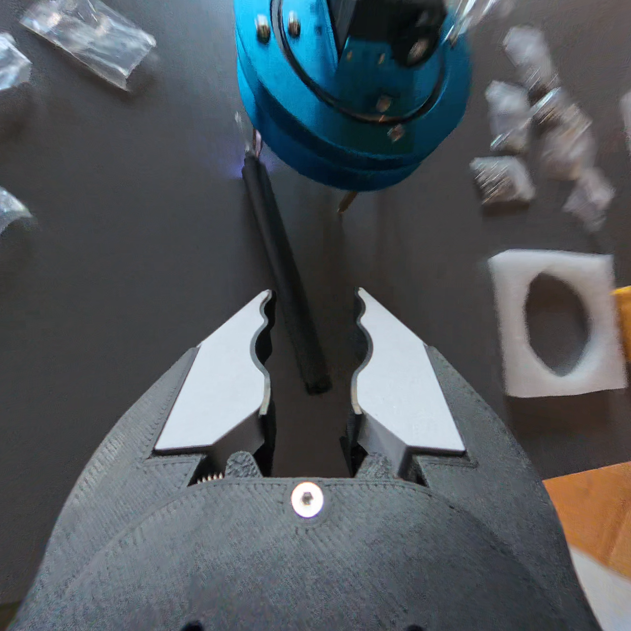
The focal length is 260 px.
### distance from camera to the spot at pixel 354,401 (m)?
0.074 meters

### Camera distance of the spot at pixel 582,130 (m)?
0.264 meters

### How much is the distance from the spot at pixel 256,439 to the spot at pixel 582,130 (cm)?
40.6 centimeters

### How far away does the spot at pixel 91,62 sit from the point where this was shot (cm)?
16.4 centimeters

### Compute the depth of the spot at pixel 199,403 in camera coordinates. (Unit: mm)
73 millimeters

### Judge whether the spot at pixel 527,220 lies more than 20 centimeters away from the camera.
yes

